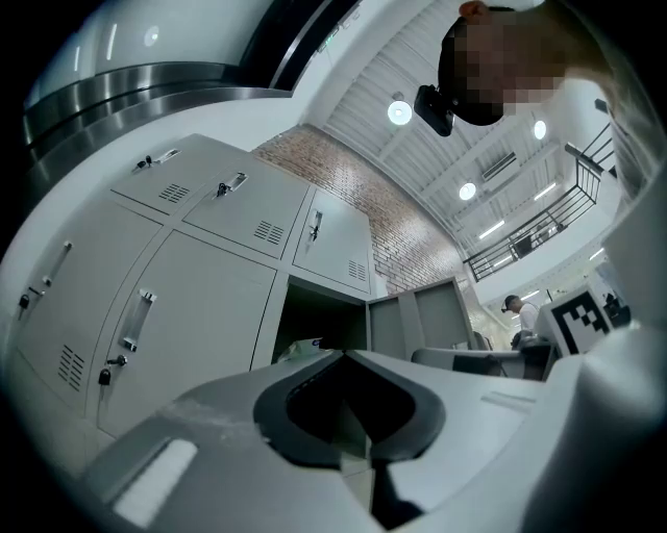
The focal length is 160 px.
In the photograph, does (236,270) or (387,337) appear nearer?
(236,270)

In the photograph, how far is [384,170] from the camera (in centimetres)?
352.2

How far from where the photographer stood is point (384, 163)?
11.185 ft

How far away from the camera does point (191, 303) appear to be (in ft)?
0.725

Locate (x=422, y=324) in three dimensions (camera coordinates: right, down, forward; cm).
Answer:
(21.0, 13.5, 34.3)

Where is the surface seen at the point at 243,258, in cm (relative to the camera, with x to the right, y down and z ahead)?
(-20.6, -2.3, 32.0)

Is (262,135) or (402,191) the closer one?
(262,135)

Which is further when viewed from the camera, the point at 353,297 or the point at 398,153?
the point at 398,153

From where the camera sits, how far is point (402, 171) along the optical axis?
11.981 feet

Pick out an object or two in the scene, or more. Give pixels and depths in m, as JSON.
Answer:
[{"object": "pack", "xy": [301, 350], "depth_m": 0.392}]

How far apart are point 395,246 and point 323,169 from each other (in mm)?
1275

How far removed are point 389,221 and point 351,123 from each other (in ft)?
9.834

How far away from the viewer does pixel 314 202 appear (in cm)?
56.7

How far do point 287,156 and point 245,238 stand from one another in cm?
164.7

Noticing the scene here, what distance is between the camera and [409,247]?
190.8 centimetres

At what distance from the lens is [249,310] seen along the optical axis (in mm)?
279

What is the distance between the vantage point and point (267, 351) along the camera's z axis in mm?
260

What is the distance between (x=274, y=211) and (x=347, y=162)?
2.553 meters
